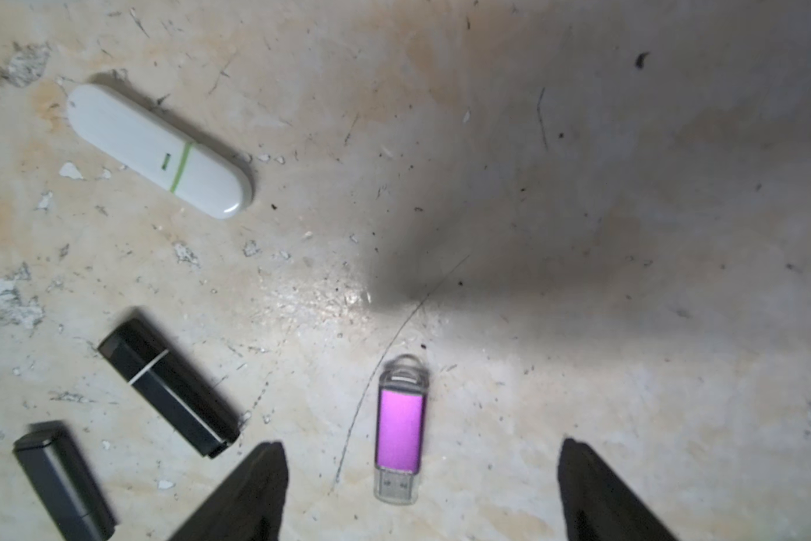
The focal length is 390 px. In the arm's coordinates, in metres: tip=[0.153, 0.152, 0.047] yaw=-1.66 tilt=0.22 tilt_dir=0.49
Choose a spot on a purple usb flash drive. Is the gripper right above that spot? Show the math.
Purple usb flash drive: pixel (402, 385)
Going straight down, the gripper lands at: (421, 365)
Gap right in the image ≈ -0.007 m
Gap up in the image ≈ -0.005 m
Image right, in the arm's axes = (cos(yaw), sin(yaw)) = (cos(-1.66), sin(-1.66)) = (-0.089, -0.996)
Image up, in the arm's axes = (-sin(yaw), cos(yaw)) = (0.996, -0.089)
Move = gap right × image right + gap up × image up = -0.007 × (-0.089, -0.996) + (-0.005) × (0.996, -0.089) = (-0.004, 0.007) m
Goal = tip + move = (0.153, 0.152) + (-0.004, 0.007) = (0.149, 0.159) m
Distance to move = √((-0.004)² + 0.007²) = 0.008 m
Lined up (within 0.02 m)? 0.008 < 0.02, so yes
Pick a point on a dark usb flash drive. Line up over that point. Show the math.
Dark usb flash drive: pixel (49, 457)
Going straight down, the gripper lands at: (421, 365)
Gap right in the image ≈ -0.150 m
Gap up in the image ≈ -0.046 m
Image right, in the arm's axes = (cos(yaw), sin(yaw)) = (cos(-1.66), sin(-1.66)) = (-0.089, -0.996)
Image up, in the arm's axes = (-sin(yaw), cos(yaw)) = (0.996, -0.089)
Move = gap right × image right + gap up × image up = -0.150 × (-0.089, -0.996) + (-0.046) × (0.996, -0.089) = (-0.032, 0.153) m
Goal = tip + move = (0.153, 0.152) + (-0.032, 0.153) = (0.121, 0.305) m
Distance to move = √((-0.032)² + 0.153²) = 0.156 m
Lined up to begin with (within 0.02 m)? 0.156 ≥ 0.02, so no
